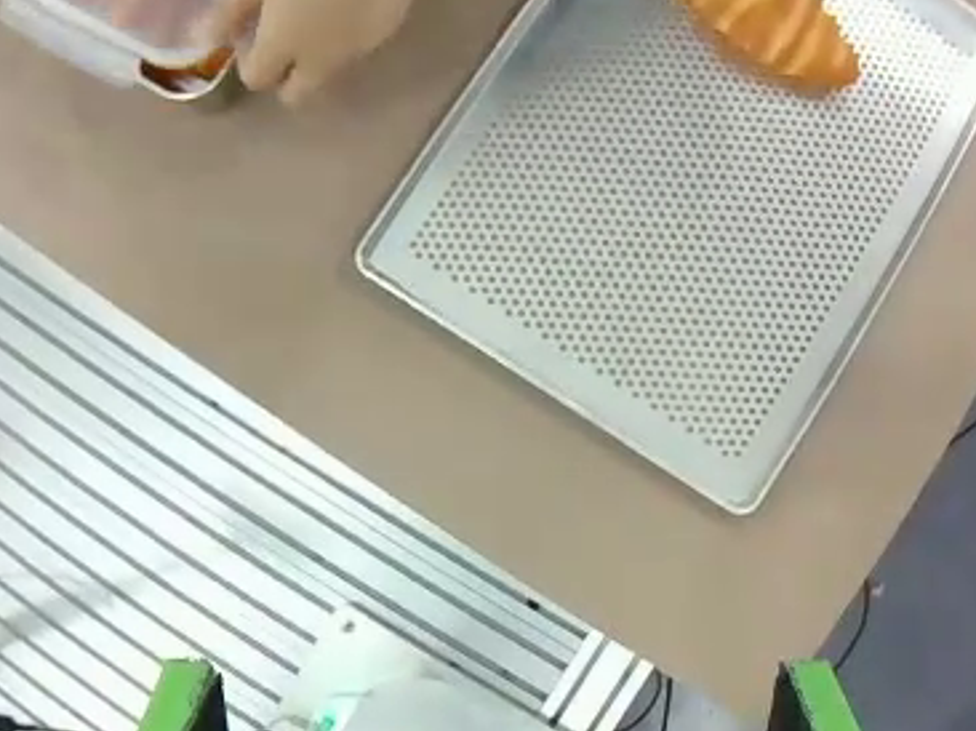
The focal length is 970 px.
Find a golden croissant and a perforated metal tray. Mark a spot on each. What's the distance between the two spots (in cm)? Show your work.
Golden croissant: at (753, 4), depth ≈ 57.7 cm
Perforated metal tray: at (665, 236), depth ≈ 62.2 cm
Difference across the image ≈ 15.8 cm
Depth difference = 62.2 − 57.7 = 4.5 cm
Straight-line distance = √(difference across the image² + depth difference²) = √(15.8² + 4.5²) = 16.4 cm
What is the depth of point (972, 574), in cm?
147.7
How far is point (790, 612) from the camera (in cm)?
61.8
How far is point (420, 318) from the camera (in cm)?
62.6
